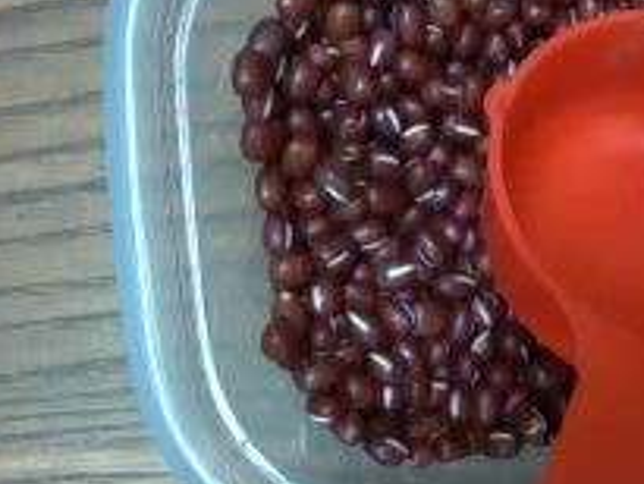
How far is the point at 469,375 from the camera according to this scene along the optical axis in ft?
0.582

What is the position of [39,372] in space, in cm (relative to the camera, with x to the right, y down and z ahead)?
(-5.7, 2.7, 22.4)

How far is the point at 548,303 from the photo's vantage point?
145 mm

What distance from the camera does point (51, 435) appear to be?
222mm

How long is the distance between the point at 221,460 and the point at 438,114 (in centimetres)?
7.2

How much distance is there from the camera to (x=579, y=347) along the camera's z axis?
0.457ft

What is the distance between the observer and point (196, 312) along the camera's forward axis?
14.8cm

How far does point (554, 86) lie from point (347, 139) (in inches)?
1.43

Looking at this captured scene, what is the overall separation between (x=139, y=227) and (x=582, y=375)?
0.063m

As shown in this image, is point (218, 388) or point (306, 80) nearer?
point (218, 388)

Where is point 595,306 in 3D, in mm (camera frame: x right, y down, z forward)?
(40, 9, 146)

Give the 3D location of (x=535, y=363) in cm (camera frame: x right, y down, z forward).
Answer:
(3.8, 2.2, 17.9)

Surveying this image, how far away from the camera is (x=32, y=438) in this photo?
22.3cm

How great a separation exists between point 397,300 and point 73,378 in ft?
0.261

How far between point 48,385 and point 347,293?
3.10 inches

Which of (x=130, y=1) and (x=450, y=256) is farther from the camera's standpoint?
(x=450, y=256)

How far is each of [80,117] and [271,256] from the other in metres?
0.072

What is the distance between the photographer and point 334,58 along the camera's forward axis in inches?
6.99

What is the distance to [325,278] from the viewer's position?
17.4 cm

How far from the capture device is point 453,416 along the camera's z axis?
176 mm

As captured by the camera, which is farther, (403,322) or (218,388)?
(403,322)

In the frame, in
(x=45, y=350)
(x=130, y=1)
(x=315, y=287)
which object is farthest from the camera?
(x=45, y=350)

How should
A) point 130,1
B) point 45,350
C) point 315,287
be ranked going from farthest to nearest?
point 45,350 > point 315,287 > point 130,1
